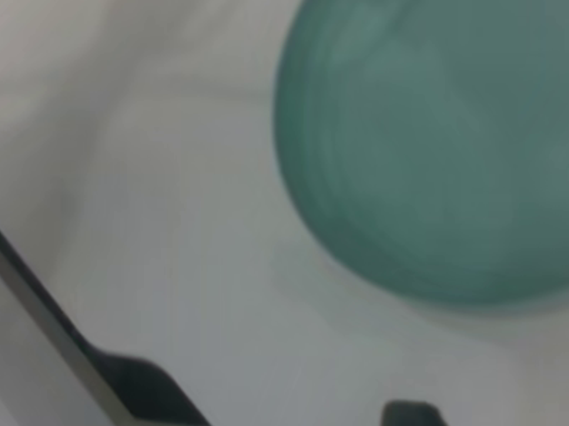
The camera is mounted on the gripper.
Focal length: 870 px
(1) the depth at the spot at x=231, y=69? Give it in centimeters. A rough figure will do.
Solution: 46 centimeters
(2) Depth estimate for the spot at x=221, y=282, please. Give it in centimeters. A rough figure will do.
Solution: 42 centimeters
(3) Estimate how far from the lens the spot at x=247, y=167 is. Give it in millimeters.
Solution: 436 millimeters
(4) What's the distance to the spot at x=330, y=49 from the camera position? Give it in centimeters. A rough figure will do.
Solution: 42 centimeters
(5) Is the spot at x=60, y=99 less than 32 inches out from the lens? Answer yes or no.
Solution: Yes
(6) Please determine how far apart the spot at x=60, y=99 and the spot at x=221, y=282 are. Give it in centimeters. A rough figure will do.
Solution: 18 centimeters
